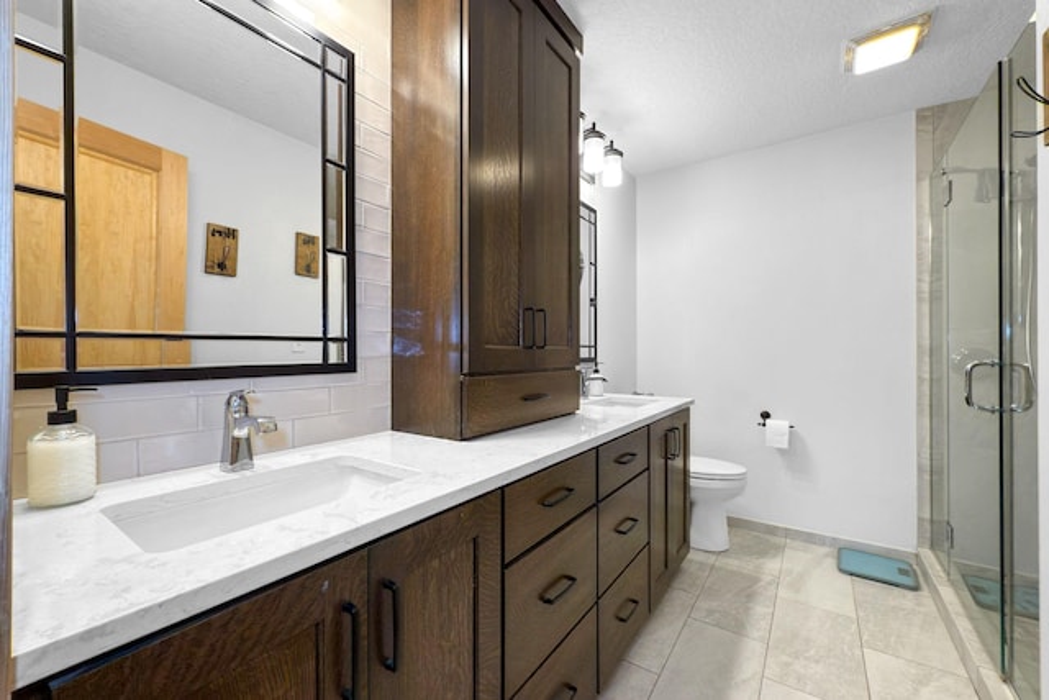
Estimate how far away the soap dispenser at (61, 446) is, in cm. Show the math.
Opposite edges: (61, 385), (61, 506)
Actual span ≈ 20.1 cm
Span in the image = 506 - 385 = 121 px
Focal length ≈ 440 px
Depth = focal length * actual span / span in the image = 440 * 20.1 / 121 = 73.1 cm
